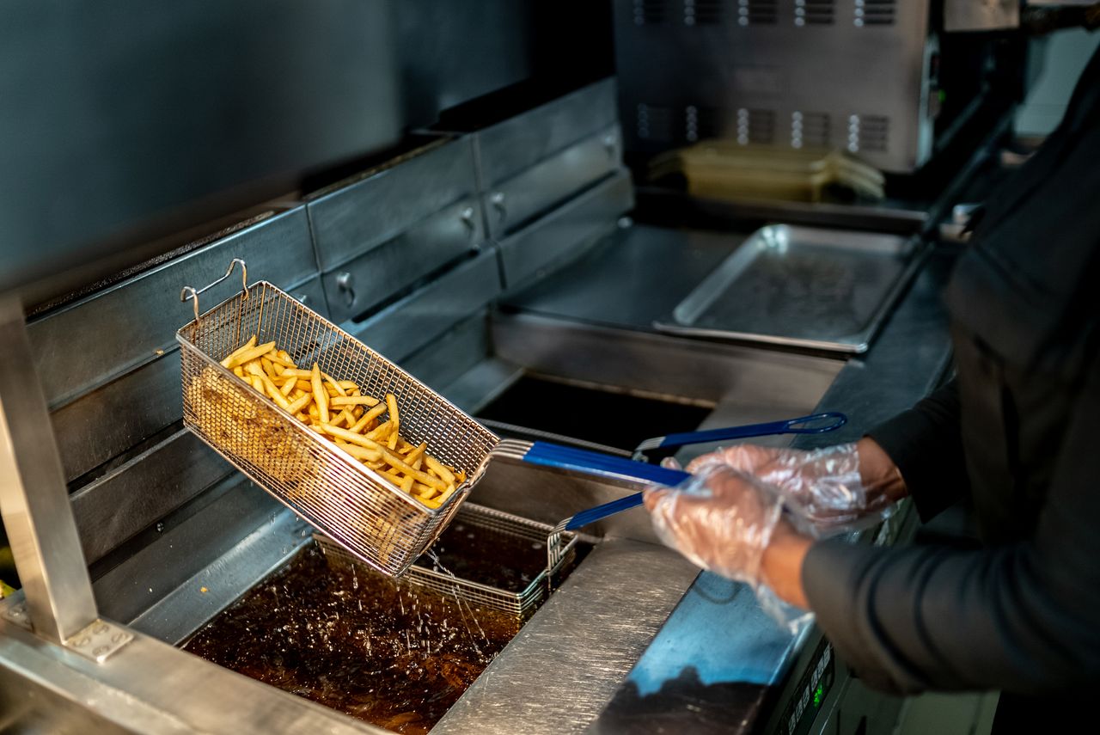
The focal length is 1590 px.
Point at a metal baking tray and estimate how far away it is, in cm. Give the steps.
Position in the image: (801, 288)
Edges: (653, 323), (918, 264)
Size in pixels = sqrt((918 - 653)^2 + (323 - 264)^2) = 271 px
Physical size: about 38.6 cm
Distance = focal length * physical size / size in pixels = 1590 * 38.6 / 271 = 226.5 cm
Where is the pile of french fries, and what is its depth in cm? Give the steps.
Position in the image: (346, 420)
Edges: (239, 348), (452, 491)
Size in pixels = sqrt((452 - 239)^2 + (491 - 348)^2) = 257 px
Physical size: about 25.5 cm
Distance = focal length * physical size / size in pixels = 1590 * 25.5 / 257 = 157.8 cm
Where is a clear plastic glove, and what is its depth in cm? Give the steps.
Position in the image: (815, 483)
Edges: (699, 456), (892, 505)
Size in pixels = sqrt((892 - 699)^2 + (505 - 456)^2) = 199 px
Physical size: about 19.3 cm
Distance = focal length * physical size / size in pixels = 1590 * 19.3 / 199 = 154.2 cm
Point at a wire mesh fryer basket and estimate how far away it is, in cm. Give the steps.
Position in the image: (302, 448)
Edges: (189, 322), (444, 525)
Size in pixels = sqrt((444 - 189)^2 + (525 - 322)^2) = 326 px
Physical size: about 31.9 cm
Distance = focal length * physical size / size in pixels = 1590 * 31.9 / 326 = 155.6 cm
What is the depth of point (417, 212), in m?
2.007
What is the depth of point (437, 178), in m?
2.038
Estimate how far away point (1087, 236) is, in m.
1.186
